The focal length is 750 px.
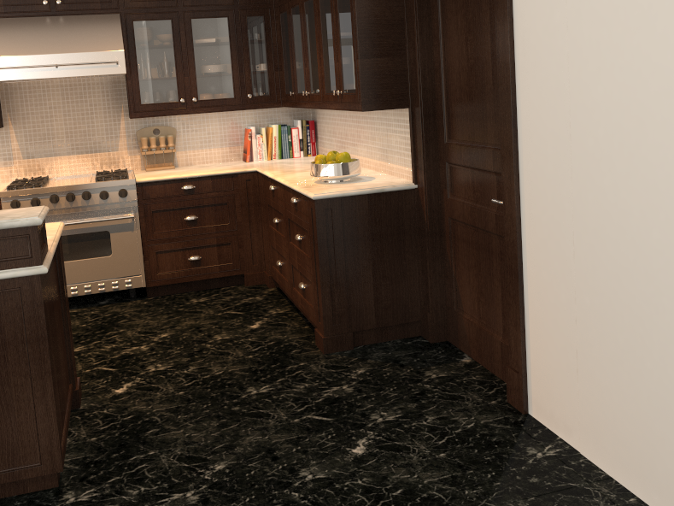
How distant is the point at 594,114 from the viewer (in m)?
2.63

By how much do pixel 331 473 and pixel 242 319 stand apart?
7.02 ft

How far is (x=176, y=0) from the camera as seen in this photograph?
5.60m

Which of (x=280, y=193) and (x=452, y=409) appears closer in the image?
(x=452, y=409)

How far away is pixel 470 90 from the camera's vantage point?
3.71 m

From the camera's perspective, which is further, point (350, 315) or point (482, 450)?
point (350, 315)

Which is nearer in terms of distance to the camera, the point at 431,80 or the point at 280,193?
the point at 431,80

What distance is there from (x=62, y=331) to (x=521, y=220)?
2.19m

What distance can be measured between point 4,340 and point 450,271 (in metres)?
2.32

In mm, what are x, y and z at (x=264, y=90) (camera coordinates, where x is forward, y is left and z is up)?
(5930, 580, 1299)

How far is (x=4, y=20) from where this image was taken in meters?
5.27

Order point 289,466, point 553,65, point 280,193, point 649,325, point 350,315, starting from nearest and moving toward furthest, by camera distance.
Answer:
point 649,325 < point 553,65 < point 289,466 < point 350,315 < point 280,193

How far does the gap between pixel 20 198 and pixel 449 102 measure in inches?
122

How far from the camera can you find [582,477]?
2.90 meters

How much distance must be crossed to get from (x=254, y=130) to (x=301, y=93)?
0.81 meters

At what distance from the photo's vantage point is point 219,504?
114 inches

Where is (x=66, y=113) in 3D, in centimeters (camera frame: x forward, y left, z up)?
(582, 212, 109)

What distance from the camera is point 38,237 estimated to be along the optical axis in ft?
9.22

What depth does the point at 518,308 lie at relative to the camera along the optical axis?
334 cm

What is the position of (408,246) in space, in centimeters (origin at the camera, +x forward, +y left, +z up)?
(437, -41, 4)

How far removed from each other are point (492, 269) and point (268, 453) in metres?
1.39

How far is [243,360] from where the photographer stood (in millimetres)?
4323

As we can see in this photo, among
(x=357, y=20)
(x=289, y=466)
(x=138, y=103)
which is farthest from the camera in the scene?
(x=138, y=103)
